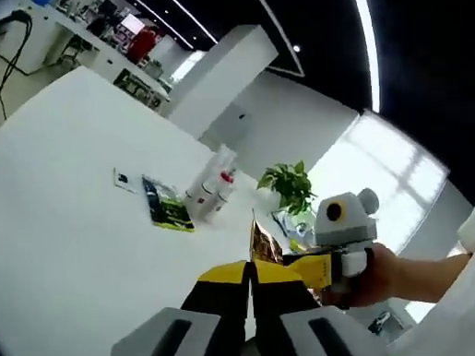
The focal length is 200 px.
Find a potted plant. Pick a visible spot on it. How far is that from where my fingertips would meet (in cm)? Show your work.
Where the fingertips would meet: pixel (243, 246), depth ≈ 12.4 cm
Potted plant: pixel (287, 185), depth ≈ 123.0 cm
Ahead = object depth - fingertip depth = 123.0 - 12.4 = 110.6 cm
Right of the fingertips ≈ 25.6 cm
Down from the fingertips ≈ 4.3 cm
Total distance = √(ahead² + right² + down²) = √(110.6² + 25.6² + 4.3²) = 113.6 cm
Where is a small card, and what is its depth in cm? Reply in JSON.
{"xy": [124, 181], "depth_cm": 35.5}
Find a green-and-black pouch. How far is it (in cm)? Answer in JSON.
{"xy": [169, 206], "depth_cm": 42.2}
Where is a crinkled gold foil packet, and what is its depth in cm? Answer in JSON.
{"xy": [262, 242], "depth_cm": 14.7}
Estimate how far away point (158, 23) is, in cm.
438.5
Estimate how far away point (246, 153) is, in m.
3.309
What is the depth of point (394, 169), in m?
2.150
